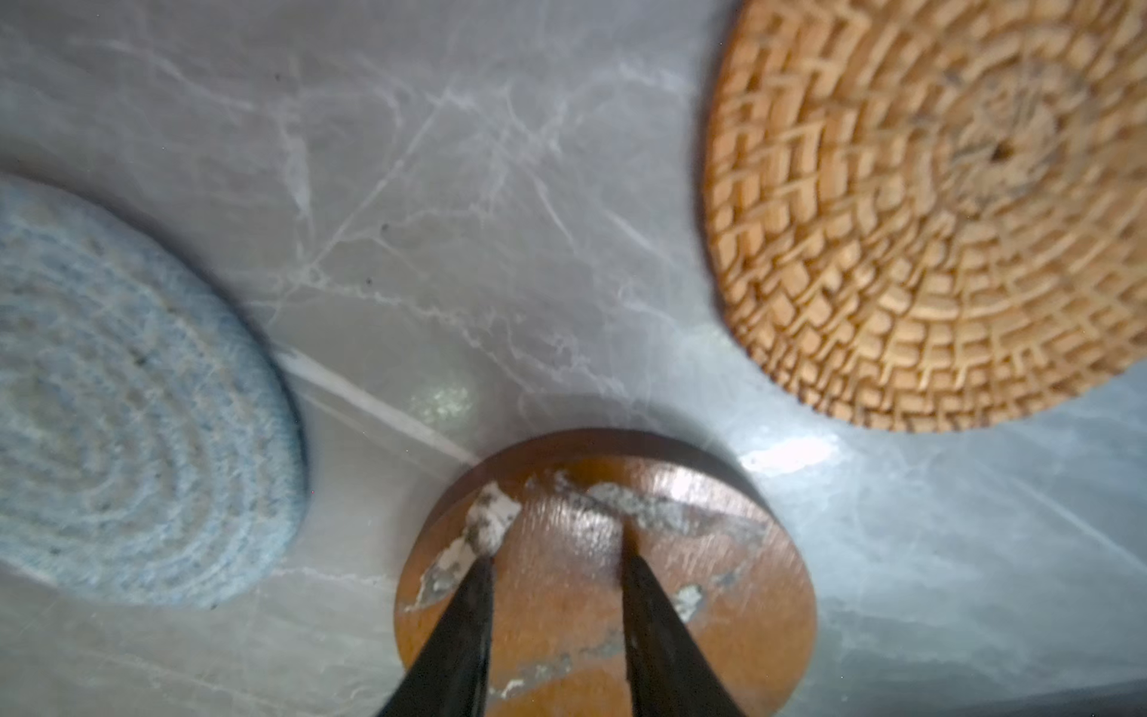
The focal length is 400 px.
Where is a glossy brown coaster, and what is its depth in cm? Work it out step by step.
Position in the image: (579, 484)
Endpoints: (402, 573), (807, 573)
Size in the image = 807 - 402 = 405 px
Actual size: about 9.7 cm
Distance from the camera = focal length * actual size / size in the image = 400 * 9.7 / 405 = 9.6 cm
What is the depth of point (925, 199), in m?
0.074
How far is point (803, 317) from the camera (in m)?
0.081
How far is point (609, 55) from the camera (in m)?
0.072
